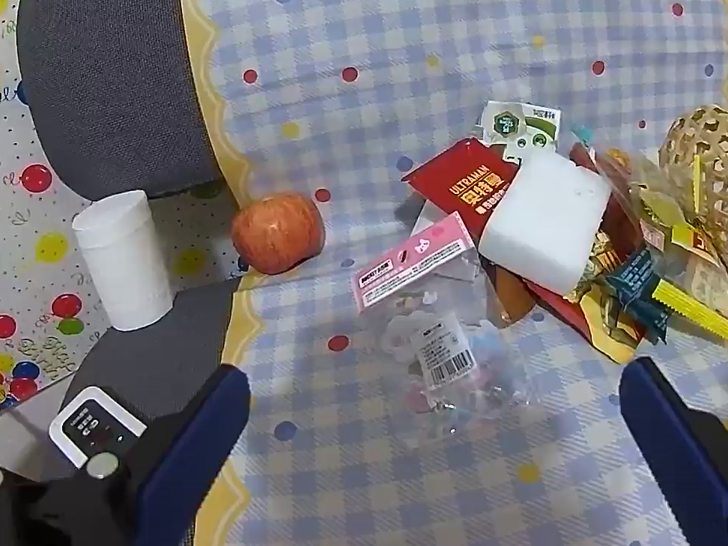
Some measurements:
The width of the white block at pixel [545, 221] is 6.7 centimeters.
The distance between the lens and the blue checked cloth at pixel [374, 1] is 33.7 centimeters.
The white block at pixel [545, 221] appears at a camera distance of 29.4 centimeters.
